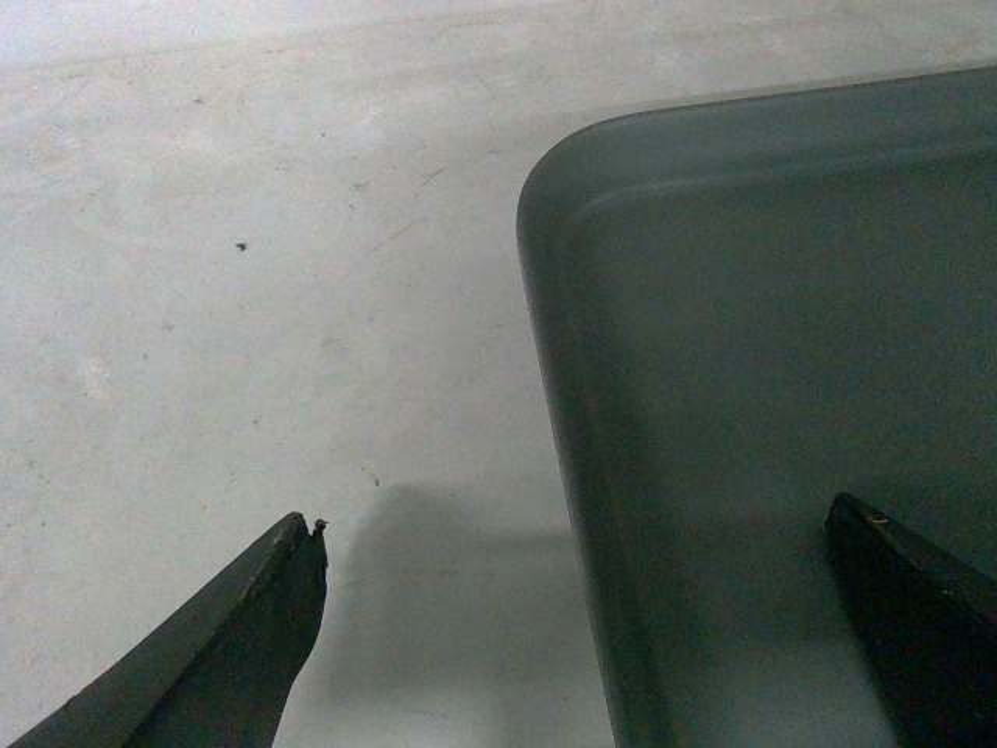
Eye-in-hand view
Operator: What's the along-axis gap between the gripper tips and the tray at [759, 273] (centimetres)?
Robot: 5.5
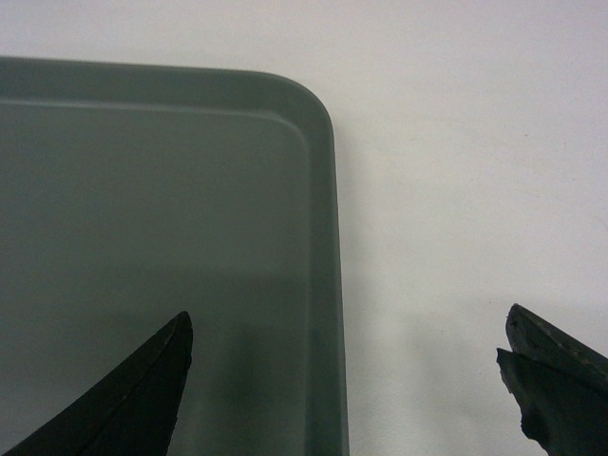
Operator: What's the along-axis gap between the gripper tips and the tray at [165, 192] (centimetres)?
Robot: 6.5
